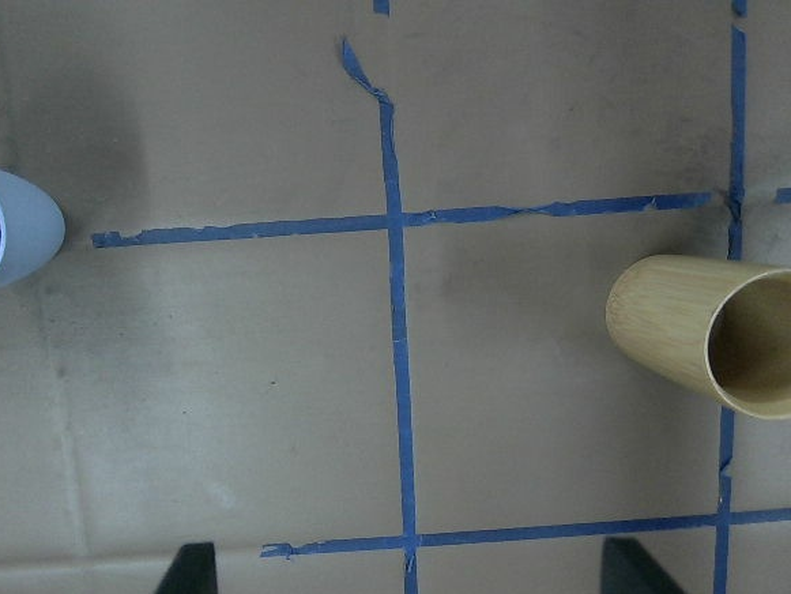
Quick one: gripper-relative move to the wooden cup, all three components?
16.9 centimetres right; 4.6 centimetres up; 17.6 centimetres forward

